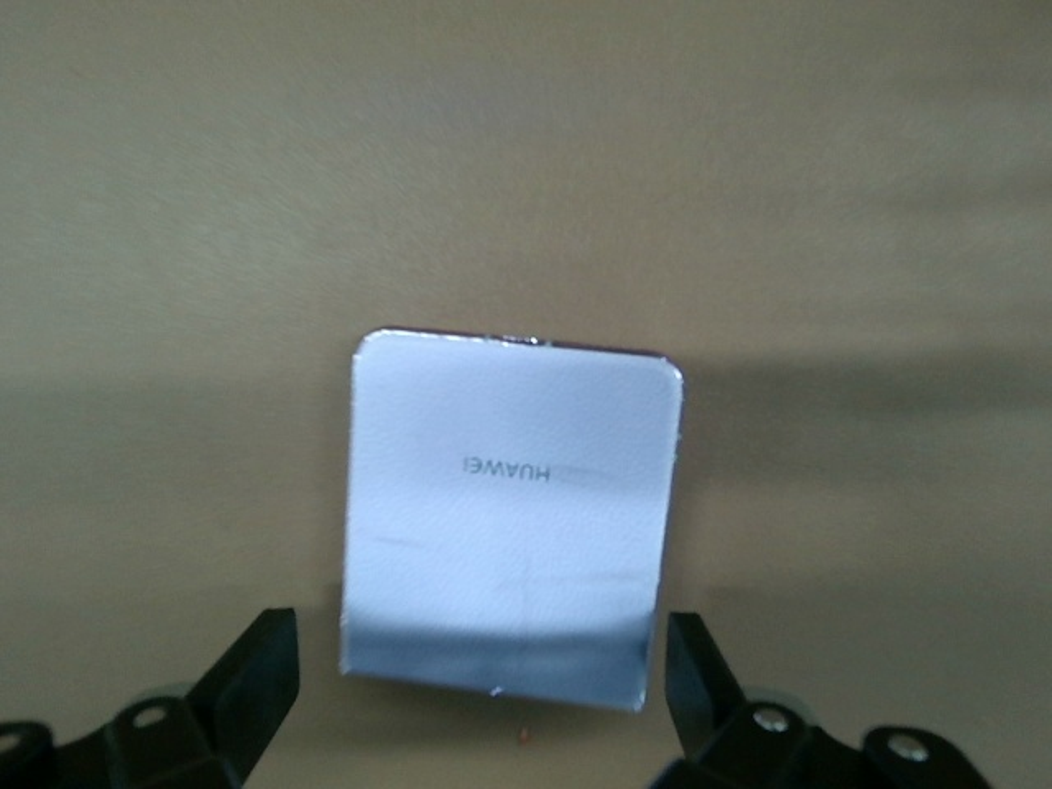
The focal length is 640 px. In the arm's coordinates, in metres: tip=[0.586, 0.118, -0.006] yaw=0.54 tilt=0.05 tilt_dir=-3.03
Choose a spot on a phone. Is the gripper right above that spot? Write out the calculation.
Phone: at (512, 518)
Where the gripper would land: (488, 628)
Offset right in the image: about 0.007 m
Offset up in the image: about 0.033 m
Image right, in the arm's axes = (cos(yaw), sin(yaw)) = (cos(0.54), sin(0.54)) = (0.858, 0.514)
Image up, in the arm's axes = (-sin(yaw), cos(yaw)) = (-0.514, 0.858)
Move = offset right * image right + offset up * image up = 0.007 * (0.858, 0.514) + 0.033 * (-0.514, 0.858) = (-0.011, 0.032) m
Target = tip + move = (0.586, 0.118) + (-0.011, 0.032) = (0.575, 0.150) m
Distance to move = sqrt((-0.011)^2 + 0.032^2) = 0.034 m
Lined up (within 0.02 m)? 0.034 >= 0.02, so no
